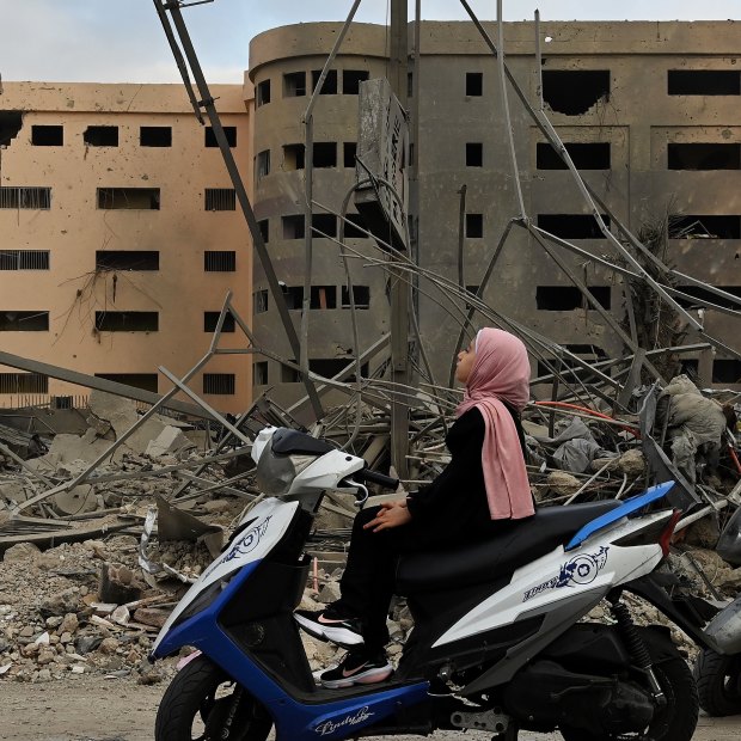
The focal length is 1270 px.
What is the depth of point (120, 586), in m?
8.422
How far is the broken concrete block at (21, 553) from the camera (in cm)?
983.6
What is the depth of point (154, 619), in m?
8.062
